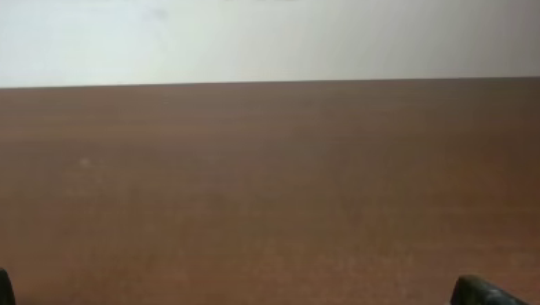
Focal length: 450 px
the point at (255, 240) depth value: 35.8 cm.
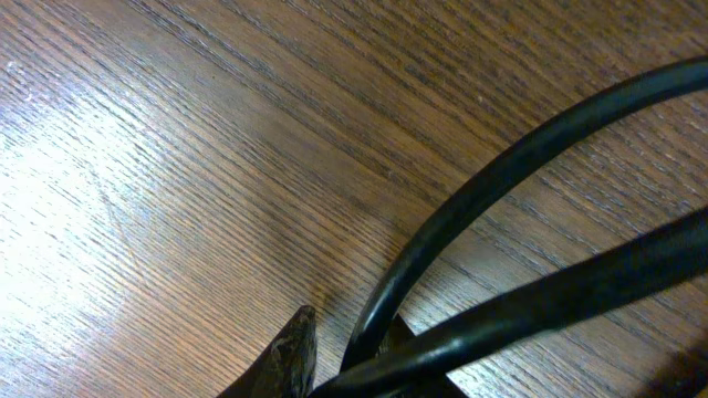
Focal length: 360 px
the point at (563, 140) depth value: 7.4 cm.
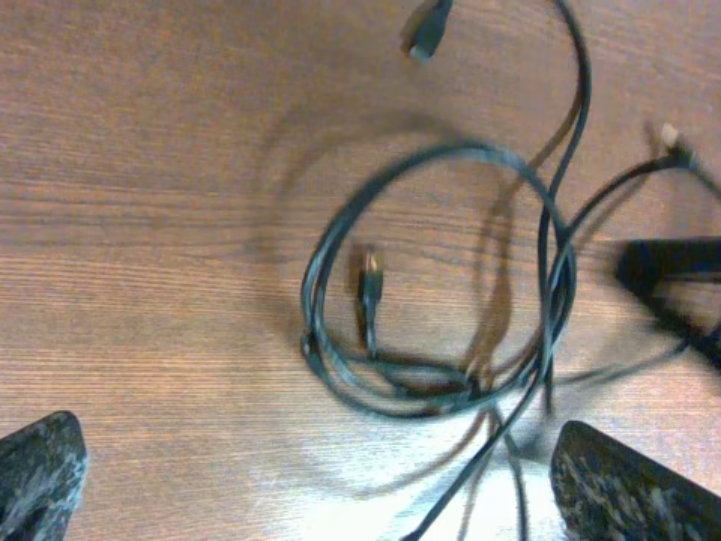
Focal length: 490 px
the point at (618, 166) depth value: 38.6 cm.
